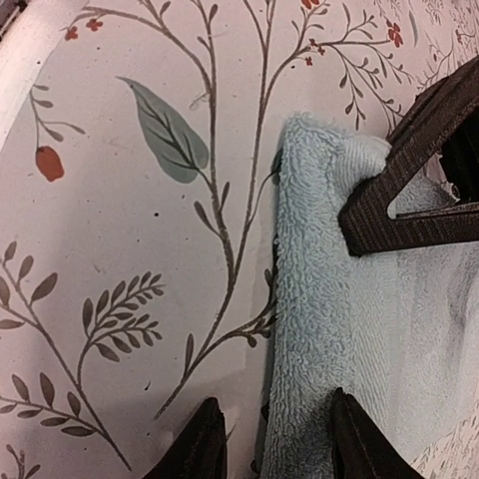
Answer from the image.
The light blue towel located at 388,326: still ahead of the fingertips after they advance 5.3 centimeters in the direction they face? Return JSON.
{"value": false}
Compared with the jaws, is the light blue towel located at 388,326 on the left or the right? Return JSON.
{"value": "right"}
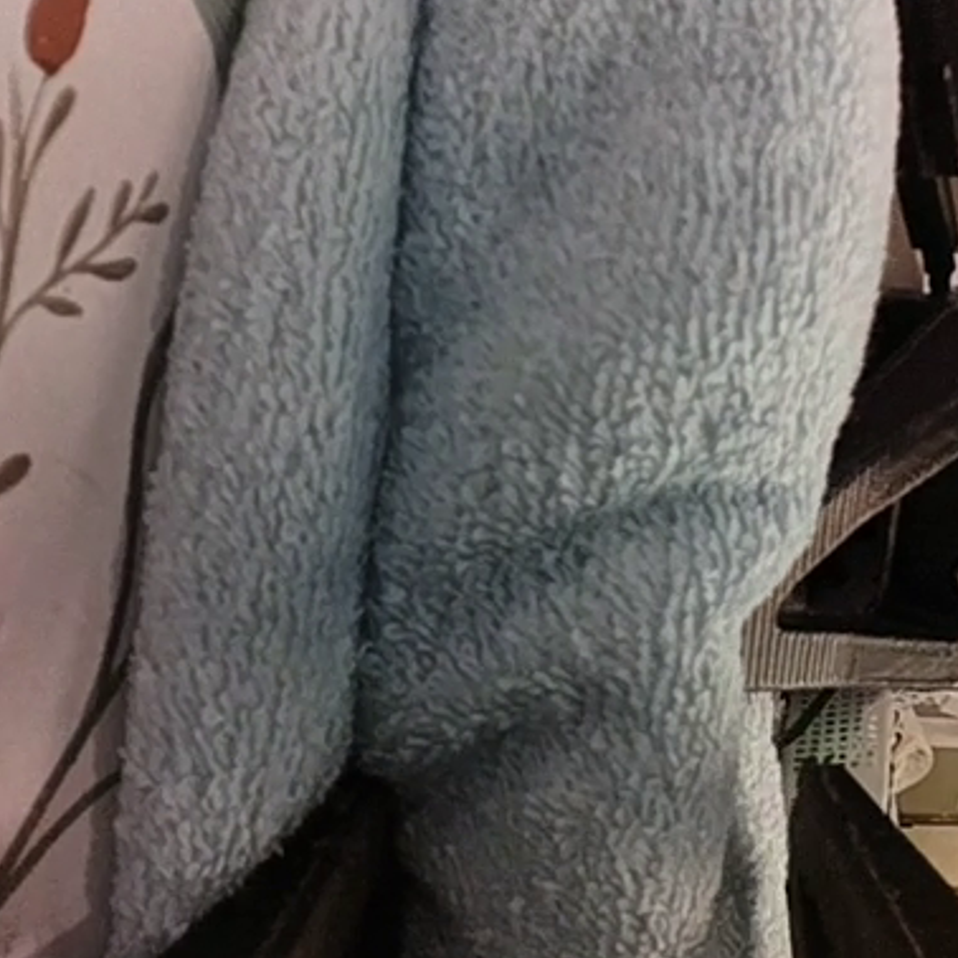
The light blue towel located at 650,153: still ahead of the fingertips after they advance 0.97 centimeters in the direction they face? Return JSON.
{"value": true}
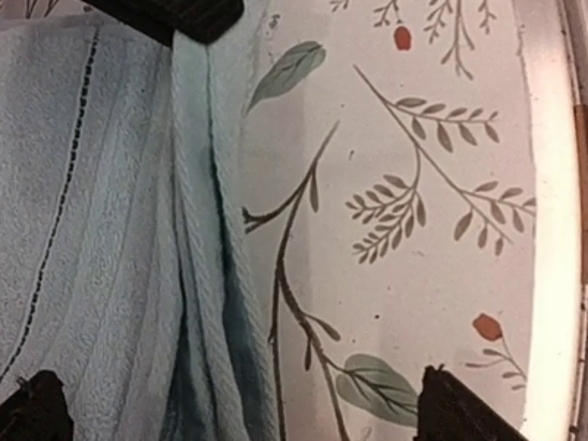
The blue towel located at 28,202: still ahead of the fingertips after they advance 20 centimeters in the direction they face? Return JSON.
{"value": false}
